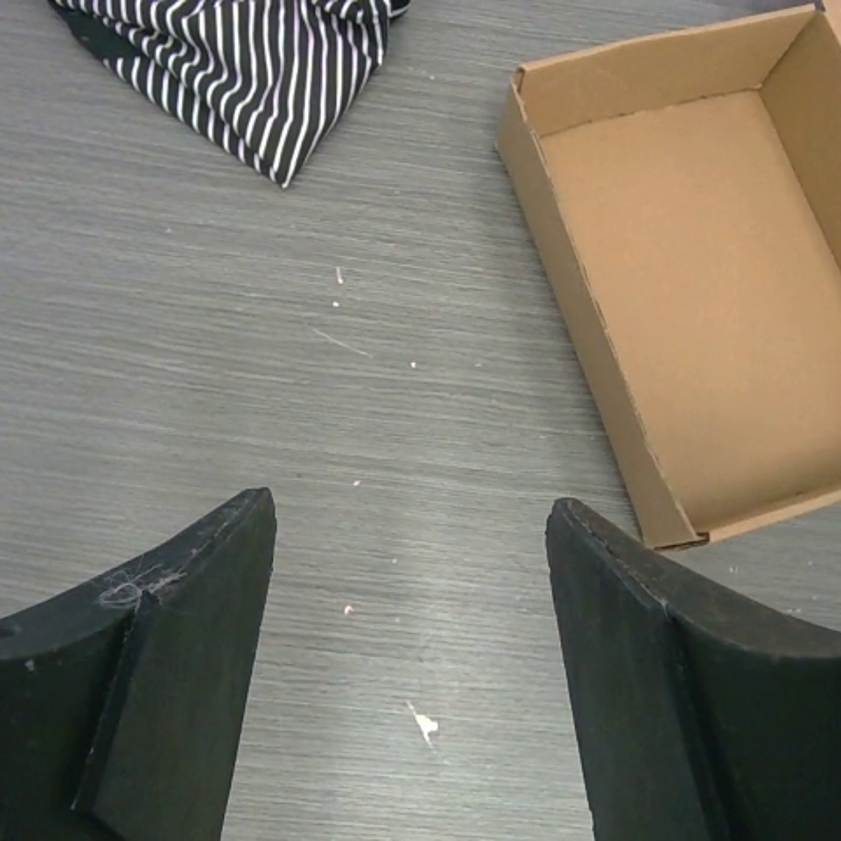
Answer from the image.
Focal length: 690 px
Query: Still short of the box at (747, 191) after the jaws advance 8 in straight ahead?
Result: yes
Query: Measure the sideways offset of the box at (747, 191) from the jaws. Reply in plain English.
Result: Should be 8.2 in right.
